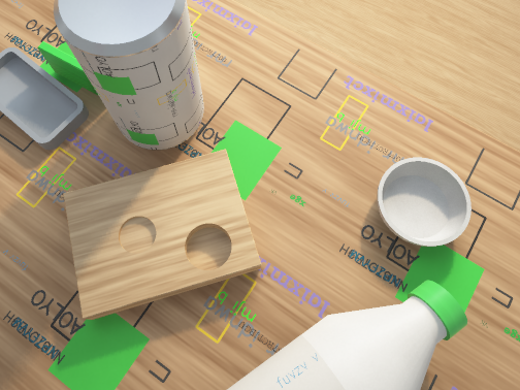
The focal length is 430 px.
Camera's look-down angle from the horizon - 73 degrees
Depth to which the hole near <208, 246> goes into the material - 0.4 inches
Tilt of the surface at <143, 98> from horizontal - 90 degrees
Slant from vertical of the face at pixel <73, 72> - 1 degree
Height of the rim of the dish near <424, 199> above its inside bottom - 0.6 inches
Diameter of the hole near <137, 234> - 0.9 inches
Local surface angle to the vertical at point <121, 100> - 0 degrees
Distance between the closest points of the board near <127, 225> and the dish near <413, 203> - 3.3 inches
